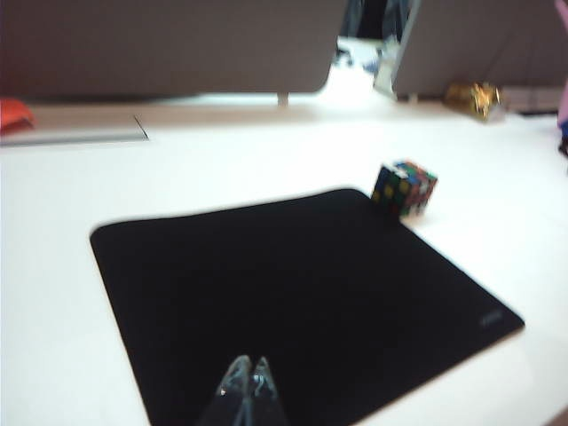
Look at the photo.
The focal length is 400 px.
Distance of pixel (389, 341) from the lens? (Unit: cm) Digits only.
36.0
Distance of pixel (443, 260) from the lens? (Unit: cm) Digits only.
48.2
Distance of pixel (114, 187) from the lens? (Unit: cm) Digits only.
48.5
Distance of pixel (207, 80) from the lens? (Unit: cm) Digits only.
73.7
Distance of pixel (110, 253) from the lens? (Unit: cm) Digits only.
38.9
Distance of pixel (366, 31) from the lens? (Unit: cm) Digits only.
189.2
